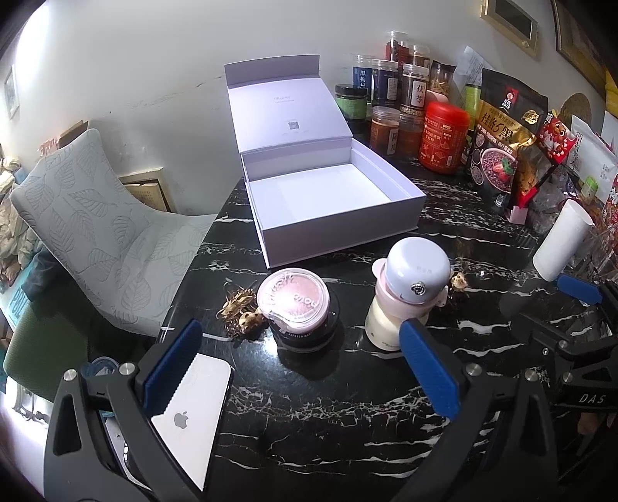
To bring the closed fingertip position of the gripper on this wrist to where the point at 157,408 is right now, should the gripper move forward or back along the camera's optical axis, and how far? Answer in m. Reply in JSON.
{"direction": "back", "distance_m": 0.073}

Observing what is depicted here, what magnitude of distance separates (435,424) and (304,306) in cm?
17.1

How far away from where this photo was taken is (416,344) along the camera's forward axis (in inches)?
3.56

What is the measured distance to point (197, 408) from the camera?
0.539 feet

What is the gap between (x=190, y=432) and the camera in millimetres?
146

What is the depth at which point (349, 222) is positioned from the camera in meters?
0.276

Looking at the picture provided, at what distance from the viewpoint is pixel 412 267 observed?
0.148m

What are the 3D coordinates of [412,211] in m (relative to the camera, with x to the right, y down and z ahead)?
(0.152, -0.050, 0.299)

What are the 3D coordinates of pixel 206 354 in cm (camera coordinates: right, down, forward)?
(-9.7, 10.9, 21.0)

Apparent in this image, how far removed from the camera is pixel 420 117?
42.9 centimetres

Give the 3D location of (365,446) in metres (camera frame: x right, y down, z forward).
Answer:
(0.054, 0.169, 0.142)

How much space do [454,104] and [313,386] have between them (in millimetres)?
688

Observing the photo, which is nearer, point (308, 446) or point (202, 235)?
point (308, 446)

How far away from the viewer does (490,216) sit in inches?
13.75

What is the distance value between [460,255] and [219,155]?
2.391 ft

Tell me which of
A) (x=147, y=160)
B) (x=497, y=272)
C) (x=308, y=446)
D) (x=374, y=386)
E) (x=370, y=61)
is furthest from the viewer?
(x=147, y=160)

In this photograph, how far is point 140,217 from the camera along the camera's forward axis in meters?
0.730

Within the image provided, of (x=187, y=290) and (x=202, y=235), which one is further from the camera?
(x=202, y=235)

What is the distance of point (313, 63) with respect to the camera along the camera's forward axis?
45.0 centimetres

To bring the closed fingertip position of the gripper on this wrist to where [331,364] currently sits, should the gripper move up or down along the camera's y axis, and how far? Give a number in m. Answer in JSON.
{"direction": "down", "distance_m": 0.075}

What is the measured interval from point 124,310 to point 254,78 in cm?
71.8

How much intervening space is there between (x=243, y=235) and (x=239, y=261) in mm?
49

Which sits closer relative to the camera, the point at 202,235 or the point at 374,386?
the point at 374,386

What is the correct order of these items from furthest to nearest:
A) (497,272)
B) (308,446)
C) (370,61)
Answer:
(370,61), (497,272), (308,446)

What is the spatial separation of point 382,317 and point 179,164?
2.777 feet

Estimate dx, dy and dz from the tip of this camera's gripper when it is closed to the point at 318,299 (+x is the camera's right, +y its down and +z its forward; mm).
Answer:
(13, 5, 50)

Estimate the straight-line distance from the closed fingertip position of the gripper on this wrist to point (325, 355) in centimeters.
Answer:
10.6
